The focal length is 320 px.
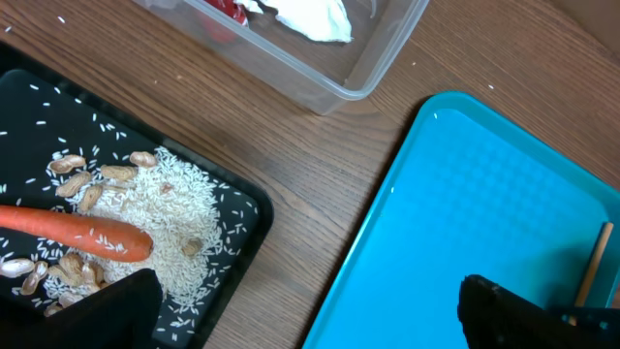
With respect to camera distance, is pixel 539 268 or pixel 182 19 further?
pixel 539 268

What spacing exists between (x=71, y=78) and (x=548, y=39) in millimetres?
528

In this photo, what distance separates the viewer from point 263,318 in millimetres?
295

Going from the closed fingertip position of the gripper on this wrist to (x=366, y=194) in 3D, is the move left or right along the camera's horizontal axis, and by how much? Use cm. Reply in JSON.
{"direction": "right", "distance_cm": 5.8}

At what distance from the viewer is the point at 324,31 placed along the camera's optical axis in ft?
1.046

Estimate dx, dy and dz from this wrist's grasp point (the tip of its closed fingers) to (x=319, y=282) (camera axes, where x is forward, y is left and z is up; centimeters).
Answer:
(21.3, -0.8, -7.1)

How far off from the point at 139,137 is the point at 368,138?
0.221 meters

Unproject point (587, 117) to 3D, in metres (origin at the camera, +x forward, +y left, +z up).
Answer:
(0.389, -0.345, 0.072)

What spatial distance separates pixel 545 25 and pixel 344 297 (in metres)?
0.409

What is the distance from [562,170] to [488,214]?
4.39 inches

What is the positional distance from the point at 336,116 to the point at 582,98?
32.3 centimetres

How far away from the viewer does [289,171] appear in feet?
1.020

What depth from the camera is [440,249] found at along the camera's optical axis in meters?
0.335

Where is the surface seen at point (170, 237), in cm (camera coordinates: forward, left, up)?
(27.6, 12.4, -5.4)

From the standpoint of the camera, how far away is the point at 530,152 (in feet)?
1.190

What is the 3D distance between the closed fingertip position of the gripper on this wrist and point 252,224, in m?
0.209

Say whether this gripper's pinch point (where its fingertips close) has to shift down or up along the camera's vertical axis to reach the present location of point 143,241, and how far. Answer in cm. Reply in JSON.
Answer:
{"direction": "down", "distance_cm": 2.2}

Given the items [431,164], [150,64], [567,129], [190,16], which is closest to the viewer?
[190,16]

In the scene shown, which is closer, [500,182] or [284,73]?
[284,73]

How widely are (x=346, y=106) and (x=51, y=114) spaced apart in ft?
0.881

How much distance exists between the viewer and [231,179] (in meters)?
0.292

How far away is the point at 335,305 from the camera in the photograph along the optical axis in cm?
30.9

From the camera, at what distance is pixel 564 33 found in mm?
392

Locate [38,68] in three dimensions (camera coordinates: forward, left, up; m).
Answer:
(0.268, 0.235, 0.092)

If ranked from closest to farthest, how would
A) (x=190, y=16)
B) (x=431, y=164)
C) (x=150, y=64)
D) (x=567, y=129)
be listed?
(x=190, y=16) < (x=150, y=64) < (x=431, y=164) < (x=567, y=129)

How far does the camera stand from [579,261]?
36.9 cm

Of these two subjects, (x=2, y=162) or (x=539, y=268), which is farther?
(x=539, y=268)
